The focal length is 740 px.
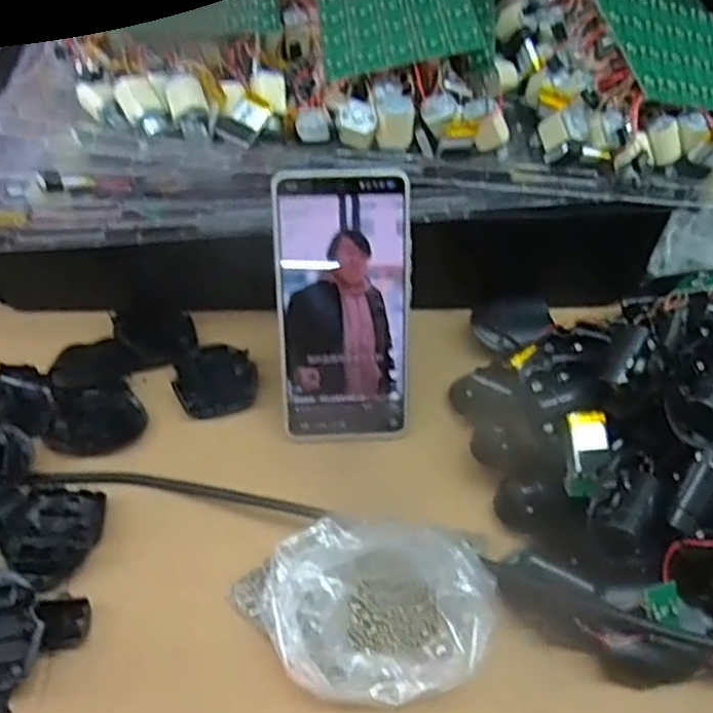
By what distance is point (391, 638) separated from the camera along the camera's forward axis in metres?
0.389

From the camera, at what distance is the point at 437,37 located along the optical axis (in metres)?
0.412

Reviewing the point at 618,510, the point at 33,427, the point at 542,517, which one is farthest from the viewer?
the point at 33,427

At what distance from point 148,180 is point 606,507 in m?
0.316

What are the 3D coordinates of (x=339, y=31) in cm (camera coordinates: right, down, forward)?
(-1.0, -19.3, 43.7)

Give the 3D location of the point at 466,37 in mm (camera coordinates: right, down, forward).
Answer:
(61, -177, 407)

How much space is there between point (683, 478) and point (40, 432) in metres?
0.381

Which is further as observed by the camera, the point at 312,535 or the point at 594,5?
the point at 594,5

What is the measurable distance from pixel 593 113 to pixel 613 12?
74 millimetres

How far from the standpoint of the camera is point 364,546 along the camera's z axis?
15.44 inches

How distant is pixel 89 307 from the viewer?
549 millimetres

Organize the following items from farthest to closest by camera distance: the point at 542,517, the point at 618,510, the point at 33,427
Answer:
the point at 33,427 → the point at 542,517 → the point at 618,510

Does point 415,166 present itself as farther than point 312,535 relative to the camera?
Yes

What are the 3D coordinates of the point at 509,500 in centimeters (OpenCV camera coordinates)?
(9.0, 8.5, 43.2)

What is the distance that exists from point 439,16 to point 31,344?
342 millimetres

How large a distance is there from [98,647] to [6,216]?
0.247m

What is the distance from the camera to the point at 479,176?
0.428m

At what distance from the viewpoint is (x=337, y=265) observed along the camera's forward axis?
1.420 ft

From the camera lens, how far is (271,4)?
18.13 inches

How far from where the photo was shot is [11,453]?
1.445 ft

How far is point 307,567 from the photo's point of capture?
1.239 ft

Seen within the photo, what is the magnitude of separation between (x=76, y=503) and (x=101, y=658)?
0.091m
